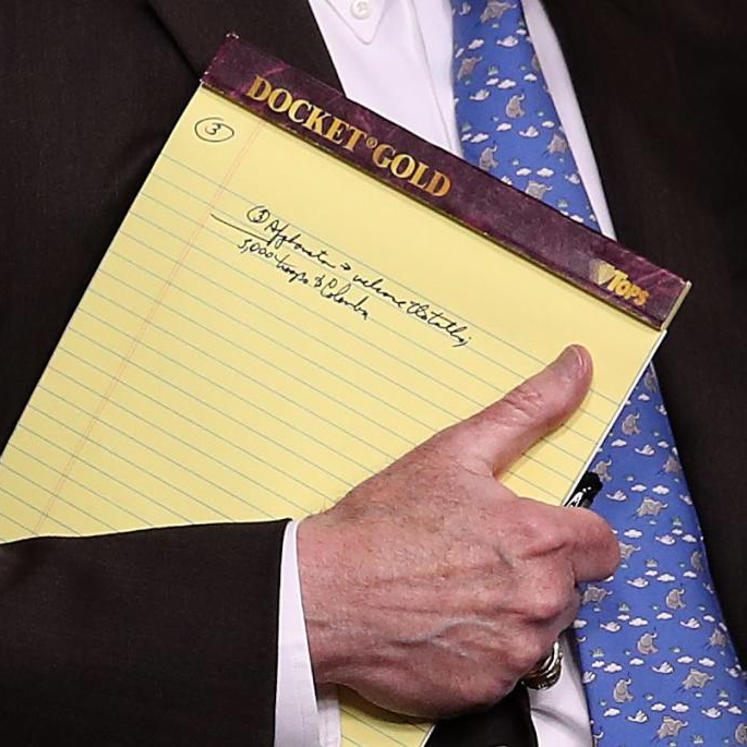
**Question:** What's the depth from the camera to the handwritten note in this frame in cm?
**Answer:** 101.8

